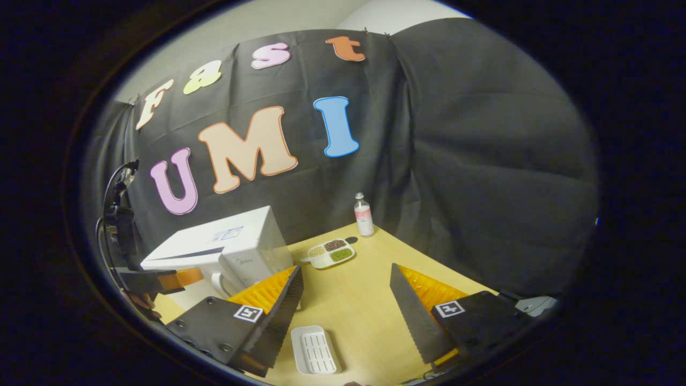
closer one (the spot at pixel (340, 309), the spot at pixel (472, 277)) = the spot at pixel (340, 309)
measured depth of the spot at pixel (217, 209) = 578 millimeters
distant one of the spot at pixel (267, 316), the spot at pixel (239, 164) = the spot at pixel (239, 164)
